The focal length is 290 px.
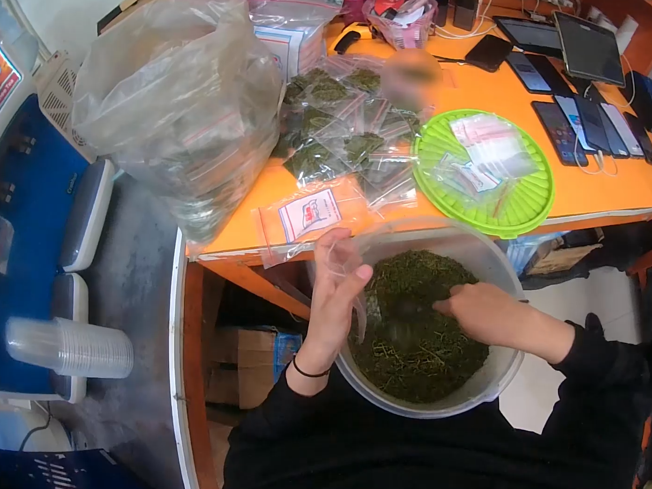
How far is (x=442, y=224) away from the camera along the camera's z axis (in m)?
0.373

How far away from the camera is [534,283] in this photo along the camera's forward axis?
0.932 m

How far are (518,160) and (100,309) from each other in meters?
0.838

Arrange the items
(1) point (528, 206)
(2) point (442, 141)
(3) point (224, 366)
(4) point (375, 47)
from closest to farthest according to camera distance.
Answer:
(1) point (528, 206)
(2) point (442, 141)
(4) point (375, 47)
(3) point (224, 366)

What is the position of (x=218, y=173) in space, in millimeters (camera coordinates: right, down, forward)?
(-142, -92, 352)

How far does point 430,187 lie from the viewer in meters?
0.387

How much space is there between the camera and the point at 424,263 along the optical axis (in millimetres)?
426

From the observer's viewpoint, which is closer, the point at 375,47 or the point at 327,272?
the point at 327,272

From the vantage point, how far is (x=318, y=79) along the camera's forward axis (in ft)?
1.437

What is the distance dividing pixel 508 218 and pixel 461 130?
17.2 centimetres

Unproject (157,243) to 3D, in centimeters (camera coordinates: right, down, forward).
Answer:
(-31.4, -0.1, 46.8)

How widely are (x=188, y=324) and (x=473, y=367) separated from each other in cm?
45.5

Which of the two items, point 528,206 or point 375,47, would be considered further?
point 375,47

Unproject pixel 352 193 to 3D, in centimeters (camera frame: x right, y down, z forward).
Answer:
(3.7, -7.4, 41.3)

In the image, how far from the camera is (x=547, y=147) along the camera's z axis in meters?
0.384

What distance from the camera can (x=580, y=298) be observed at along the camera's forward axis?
3.154 ft

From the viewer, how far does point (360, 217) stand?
1.287ft

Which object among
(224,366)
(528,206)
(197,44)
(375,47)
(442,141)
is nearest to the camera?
(197,44)

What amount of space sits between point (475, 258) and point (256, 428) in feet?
1.282

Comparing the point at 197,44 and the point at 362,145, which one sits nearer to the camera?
the point at 197,44

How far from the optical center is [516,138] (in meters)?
0.396

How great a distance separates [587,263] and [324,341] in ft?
4.196

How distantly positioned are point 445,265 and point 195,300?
1.388 feet
